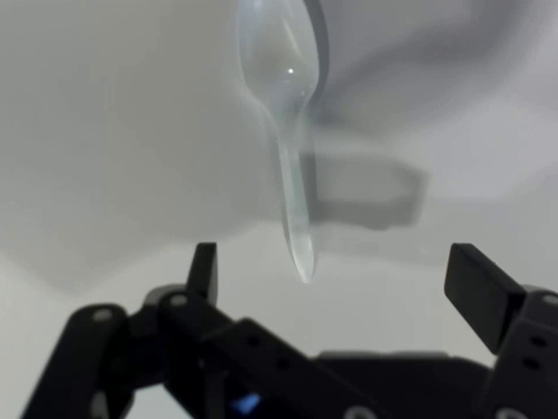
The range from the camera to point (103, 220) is 23 centimetres.
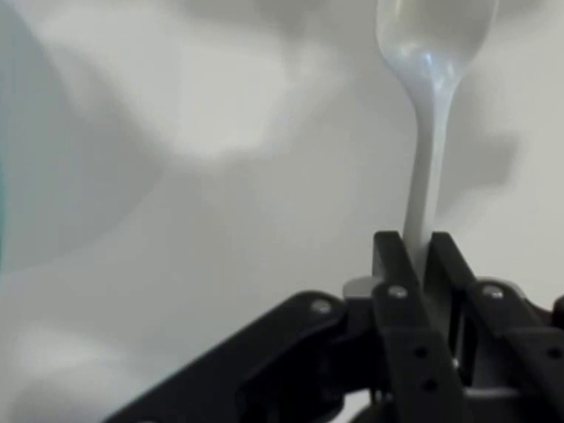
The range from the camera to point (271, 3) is 21 centimetres.
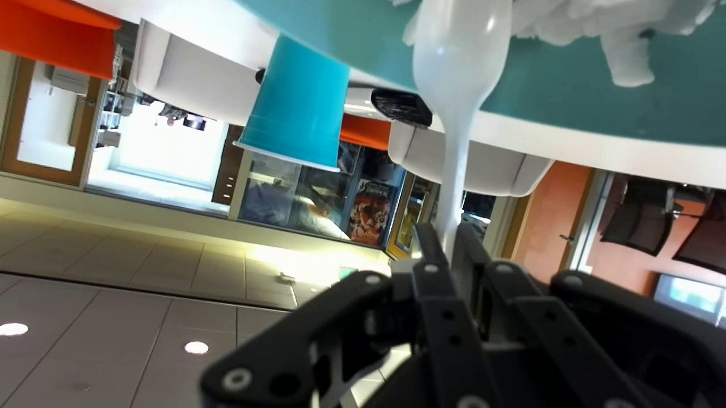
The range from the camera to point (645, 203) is 307 centimetres.
